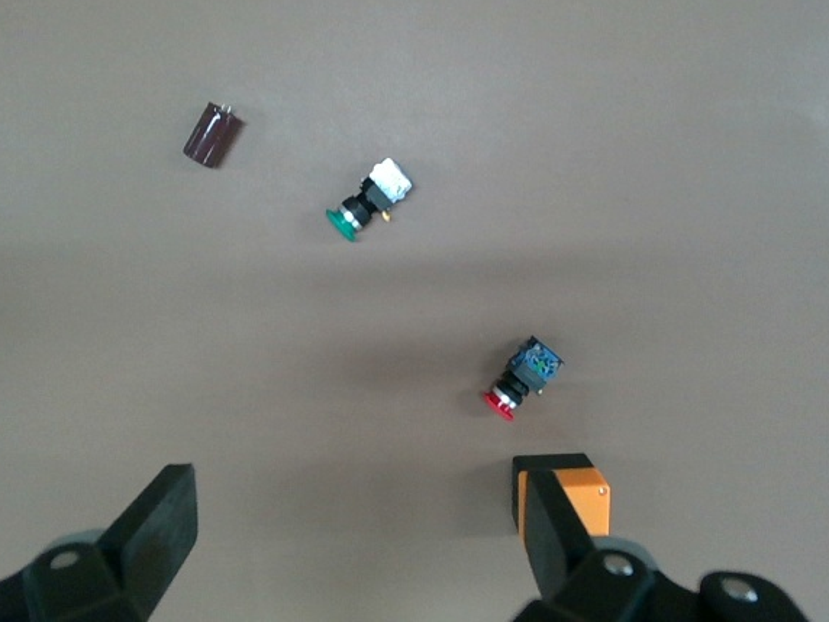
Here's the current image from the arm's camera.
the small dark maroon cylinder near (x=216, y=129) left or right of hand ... Left.
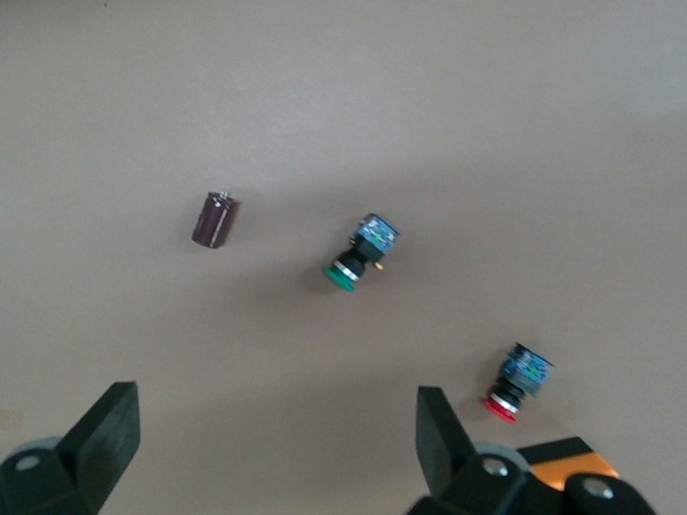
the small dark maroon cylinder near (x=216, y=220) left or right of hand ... Left.
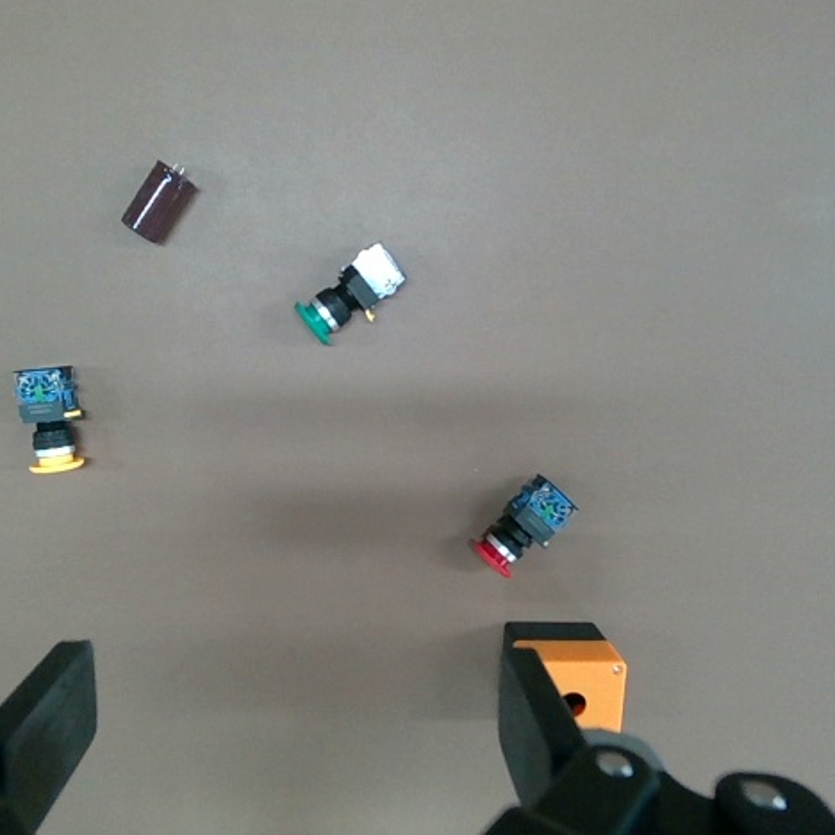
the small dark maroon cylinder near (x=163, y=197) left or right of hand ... Left.
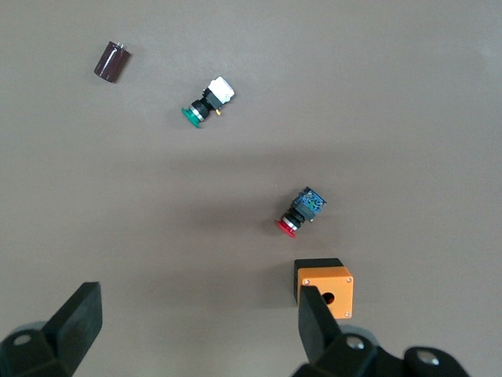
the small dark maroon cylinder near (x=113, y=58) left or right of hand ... Left.
